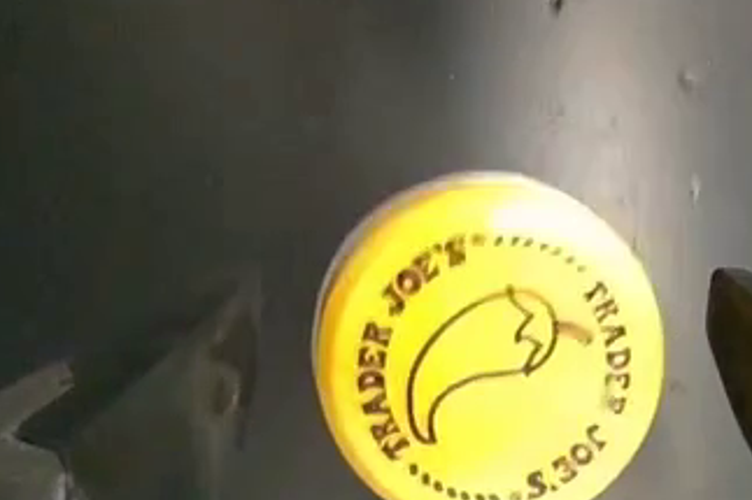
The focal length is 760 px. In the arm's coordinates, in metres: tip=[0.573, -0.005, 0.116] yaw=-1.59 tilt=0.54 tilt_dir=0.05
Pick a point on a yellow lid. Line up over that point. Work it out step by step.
Yellow lid: at (490, 326)
Spot straight below the gripper: (495, 298)
Offset right in the picture: about -0.001 m
Offset up in the picture: about -0.004 m
Picture right, in the arm's axes = (cos(yaw), sin(yaw)) = (cos(-1.59), sin(-1.59)) = (-0.019, -1.000)
Picture up, in the arm's axes = (-sin(yaw), cos(yaw)) = (1.000, -0.019)
Move = offset right * picture right + offset up * picture up = -0.001 * (-0.019, -1.000) + (-0.004) * (1.000, -0.019) = (-0.004, 0.001) m
New position = tip + move = (0.573, -0.005) + (-0.004, 0.001) = (0.569, -0.004) m
Distance to move = sqrt((-0.004)^2 + 0.001^2) = 0.004 m
Lined up already (within 0.02 m)? 0.004 < 0.02, so yes
